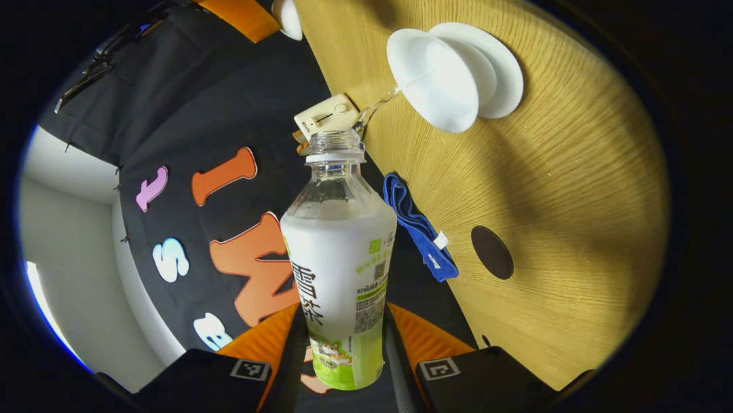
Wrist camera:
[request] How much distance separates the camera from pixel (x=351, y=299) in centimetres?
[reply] 8.6
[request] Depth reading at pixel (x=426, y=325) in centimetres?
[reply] 10.0
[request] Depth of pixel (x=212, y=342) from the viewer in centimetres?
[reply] 52.6
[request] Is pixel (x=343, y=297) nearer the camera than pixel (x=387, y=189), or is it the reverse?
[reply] pixel (x=343, y=297)
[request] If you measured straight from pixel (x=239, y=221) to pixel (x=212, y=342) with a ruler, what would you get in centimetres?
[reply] 59.2
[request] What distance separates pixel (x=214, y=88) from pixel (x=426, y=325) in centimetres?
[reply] 85.1
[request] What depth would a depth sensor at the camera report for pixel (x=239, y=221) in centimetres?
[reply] 62.1
